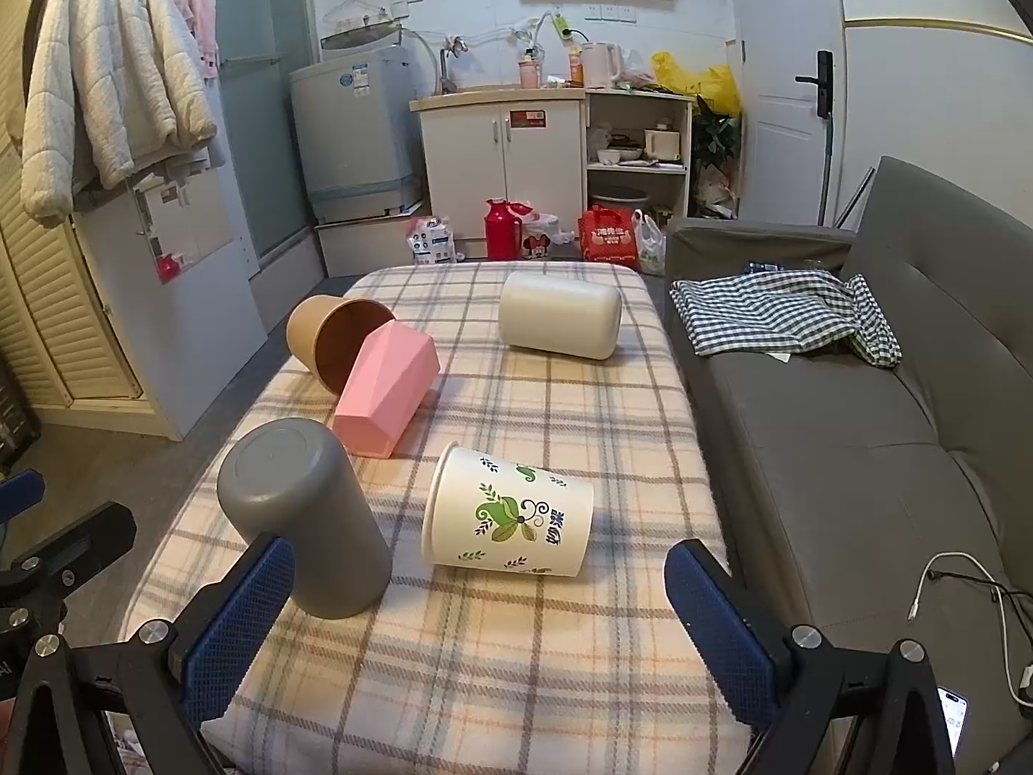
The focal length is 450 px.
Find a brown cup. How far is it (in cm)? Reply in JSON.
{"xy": [327, 330], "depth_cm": 35.5}
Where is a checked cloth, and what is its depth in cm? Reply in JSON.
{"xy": [480, 699], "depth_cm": 18.6}
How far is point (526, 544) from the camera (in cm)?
21.0
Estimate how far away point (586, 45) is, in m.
1.445
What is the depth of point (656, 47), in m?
1.506
